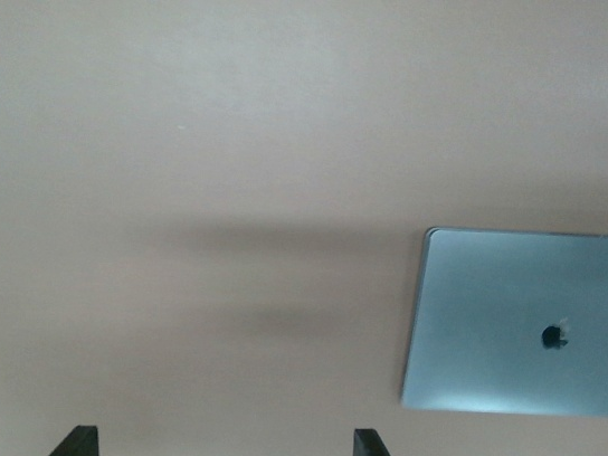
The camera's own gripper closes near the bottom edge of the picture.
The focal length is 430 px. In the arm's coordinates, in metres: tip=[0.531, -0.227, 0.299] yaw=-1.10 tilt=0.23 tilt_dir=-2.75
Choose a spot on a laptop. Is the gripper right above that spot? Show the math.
Laptop: pixel (511, 334)
Where the gripper would land: (249, 241)
Offset right in the picture ≈ 0.284 m
Offset up in the picture ≈ -0.106 m
Picture right, in the arm's axes = (cos(yaw), sin(yaw)) = (cos(-1.10), sin(-1.10)) = (0.454, -0.891)
Picture up, in the arm's axes = (-sin(yaw), cos(yaw)) = (0.891, 0.454)
Move = offset right * picture right + offset up * picture up = 0.284 * (0.454, -0.891) + (-0.106) * (0.891, 0.454) = (0.034, -0.301) m
New position = tip + move = (0.531, -0.227) + (0.034, -0.301) = (0.565, -0.528) m
Distance to move = sqrt(0.034^2 + (-0.301)^2) = 0.303 m
Lined up (within 0.02 m)? 0.303 >= 0.02, so no
